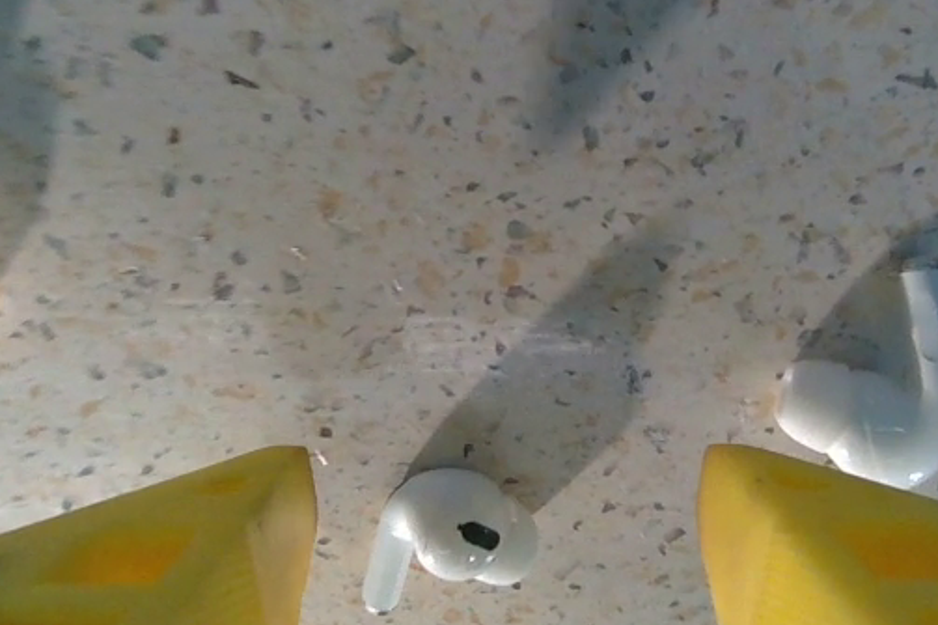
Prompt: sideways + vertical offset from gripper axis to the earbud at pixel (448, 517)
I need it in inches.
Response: left by 0.3 / down by 0.7

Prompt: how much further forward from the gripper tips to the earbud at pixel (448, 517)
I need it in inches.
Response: 0.4

